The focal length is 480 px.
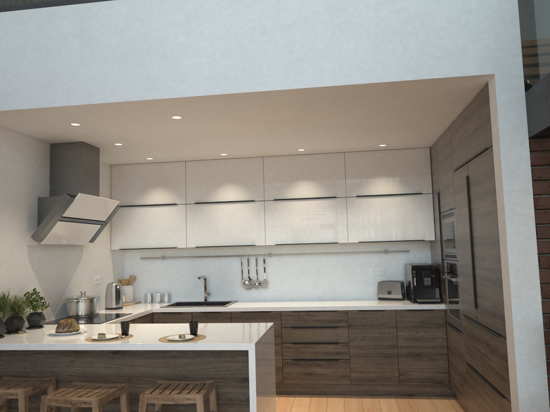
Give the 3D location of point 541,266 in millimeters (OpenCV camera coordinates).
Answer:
(1494, 339, 2674)

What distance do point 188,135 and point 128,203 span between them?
1.58 metres

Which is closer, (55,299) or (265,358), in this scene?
(265,358)

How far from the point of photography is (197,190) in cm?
516

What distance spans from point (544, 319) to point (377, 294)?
2.51m

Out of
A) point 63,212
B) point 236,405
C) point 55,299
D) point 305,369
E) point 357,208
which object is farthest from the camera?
point 357,208

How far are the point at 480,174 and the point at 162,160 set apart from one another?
129 inches

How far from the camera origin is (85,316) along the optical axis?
4.21 metres

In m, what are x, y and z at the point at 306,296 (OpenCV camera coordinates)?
(0.34, 1.00, 5.21)

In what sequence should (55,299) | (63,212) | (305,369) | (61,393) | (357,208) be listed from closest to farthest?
(61,393)
(63,212)
(55,299)
(305,369)
(357,208)

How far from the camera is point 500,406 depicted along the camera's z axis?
2.94 metres

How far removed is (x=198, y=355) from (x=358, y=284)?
2467 millimetres

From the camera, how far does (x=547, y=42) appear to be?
255cm

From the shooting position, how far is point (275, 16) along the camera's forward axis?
3016 millimetres

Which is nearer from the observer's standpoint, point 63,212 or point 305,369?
point 63,212

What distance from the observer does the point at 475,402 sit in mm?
3537

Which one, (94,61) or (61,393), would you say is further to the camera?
(94,61)

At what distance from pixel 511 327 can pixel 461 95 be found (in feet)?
4.96

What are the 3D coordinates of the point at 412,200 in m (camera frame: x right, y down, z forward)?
(1.40, -0.05, 4.83)

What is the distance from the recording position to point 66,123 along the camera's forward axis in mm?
3579

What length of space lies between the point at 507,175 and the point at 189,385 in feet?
7.42

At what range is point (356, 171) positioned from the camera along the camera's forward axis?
16.2 feet

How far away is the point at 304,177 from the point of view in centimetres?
500
